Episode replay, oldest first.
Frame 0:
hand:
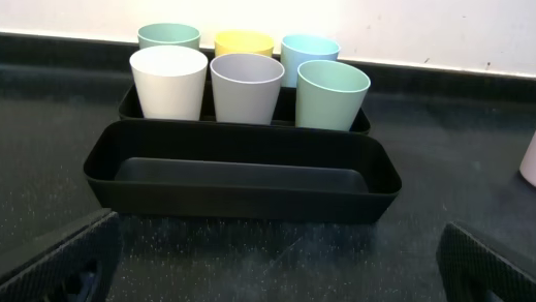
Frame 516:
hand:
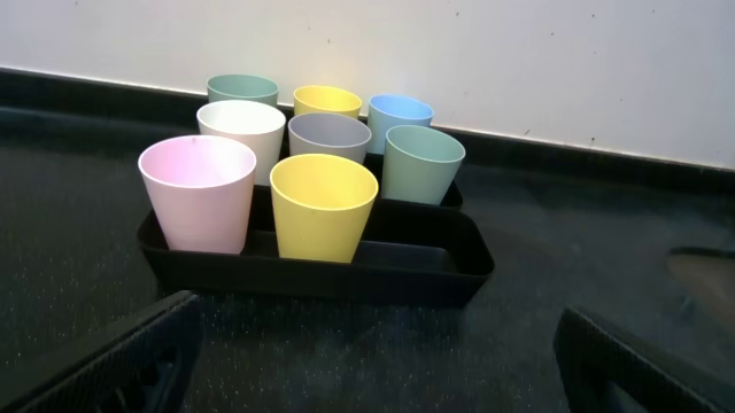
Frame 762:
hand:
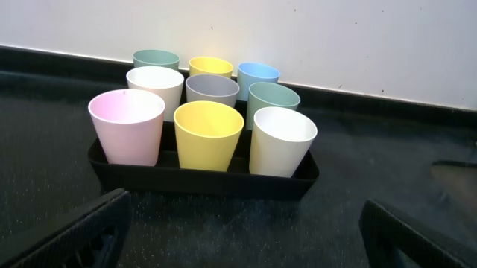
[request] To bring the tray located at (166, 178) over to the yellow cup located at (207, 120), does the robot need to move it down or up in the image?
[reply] up
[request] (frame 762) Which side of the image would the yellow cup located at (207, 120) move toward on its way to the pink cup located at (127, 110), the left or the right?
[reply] left
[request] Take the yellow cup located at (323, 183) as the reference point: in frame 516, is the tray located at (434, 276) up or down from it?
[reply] down
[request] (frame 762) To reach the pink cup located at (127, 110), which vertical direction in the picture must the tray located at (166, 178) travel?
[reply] up
